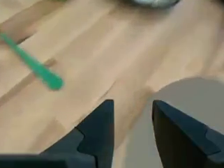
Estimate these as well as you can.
For alignment with the placemat at (219, 119), would you move the gripper left or right? Answer in a sentence.
The lateral correction needed for the placemat at (219, 119) is to the right.
What's the along-axis gap between the gripper tips and the placemat at (219, 119)? Answer in a sentence.
Counting only the direction the gripper points, the placemat at (219, 119) is ahead of the jaw tips by 9.3 inches.
Vertically, in the tool's frame, how far is it from the tool tip's line to the placemat at (219, 119)? Answer in a sentence.
The TCP, moving up or down in the tool frame to center on the placemat at (219, 119), needs to go 5.9 inches down.
